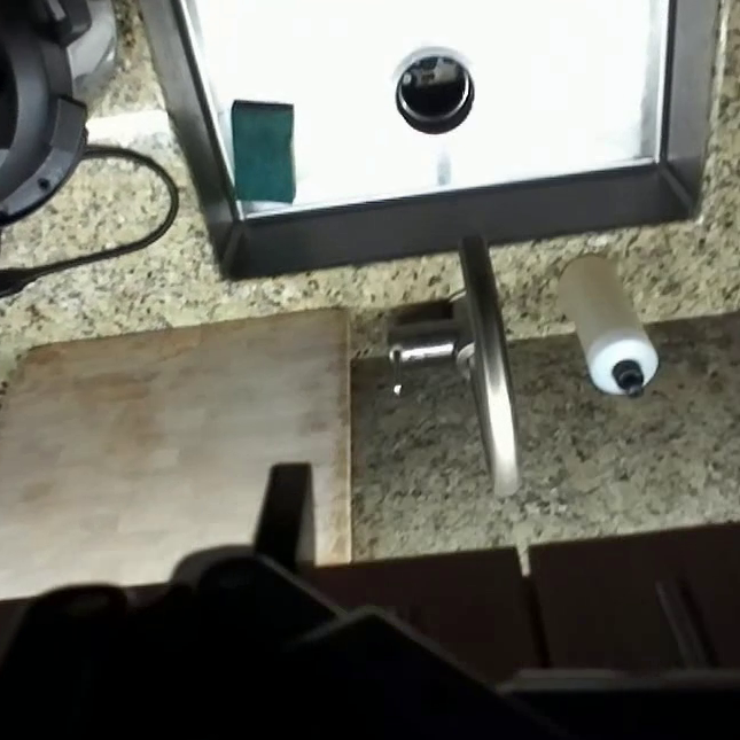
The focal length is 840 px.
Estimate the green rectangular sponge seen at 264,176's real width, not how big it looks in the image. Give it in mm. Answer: My estimate is 70 mm.
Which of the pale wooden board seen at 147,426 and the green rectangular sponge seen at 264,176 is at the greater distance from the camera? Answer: It would be the green rectangular sponge.
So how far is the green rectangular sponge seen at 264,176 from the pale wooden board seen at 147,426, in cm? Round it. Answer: About 35 cm apart.
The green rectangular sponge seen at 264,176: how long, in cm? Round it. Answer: Roughly 11 cm at its longest.
